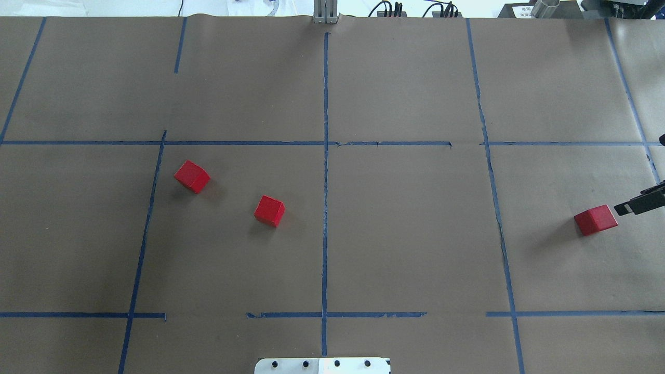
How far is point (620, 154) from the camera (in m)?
0.893
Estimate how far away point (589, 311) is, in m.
0.762
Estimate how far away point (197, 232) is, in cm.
81.8
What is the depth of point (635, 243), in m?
0.819
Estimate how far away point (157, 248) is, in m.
0.799
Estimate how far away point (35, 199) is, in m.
0.840
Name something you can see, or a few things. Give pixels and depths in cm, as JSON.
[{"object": "aluminium frame post", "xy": [325, 12], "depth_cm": 99.4}]
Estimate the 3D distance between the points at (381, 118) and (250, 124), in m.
0.333
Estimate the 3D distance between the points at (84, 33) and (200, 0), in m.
0.364
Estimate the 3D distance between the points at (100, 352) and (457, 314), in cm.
72.8
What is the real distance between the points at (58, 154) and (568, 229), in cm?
121.5
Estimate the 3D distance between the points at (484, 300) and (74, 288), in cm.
86.6
